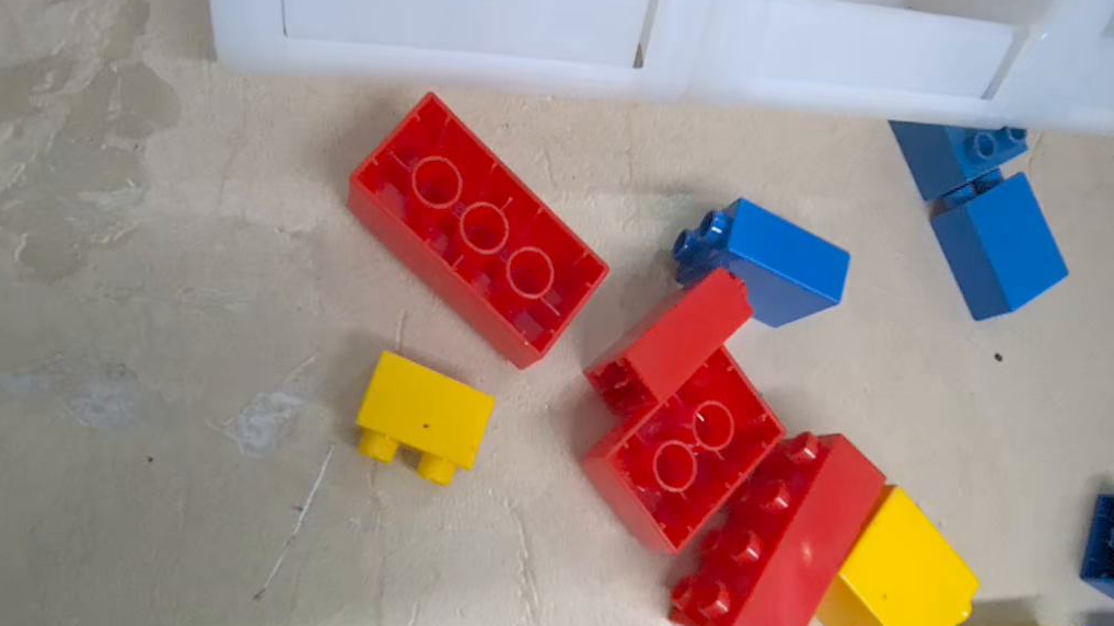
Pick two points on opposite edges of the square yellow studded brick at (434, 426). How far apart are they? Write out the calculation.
True span ~ 3.1 cm
Endpoints: (364, 398), (480, 444)
Apparent span = sqrt((480 - 364)**2 + (444 - 398)**2) = 125 px
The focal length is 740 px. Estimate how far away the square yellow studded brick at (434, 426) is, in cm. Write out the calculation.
Depth = focal length * true span / apparent span = 740 * 3.1 / 125 = 18.4 cm
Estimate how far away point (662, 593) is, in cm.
21.8
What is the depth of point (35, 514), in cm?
17.4
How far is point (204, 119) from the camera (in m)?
0.196
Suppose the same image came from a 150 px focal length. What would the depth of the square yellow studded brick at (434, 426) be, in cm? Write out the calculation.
Depth = focal length * true span / apparent span = 150 * 3.1 / 125 = 3.7 cm
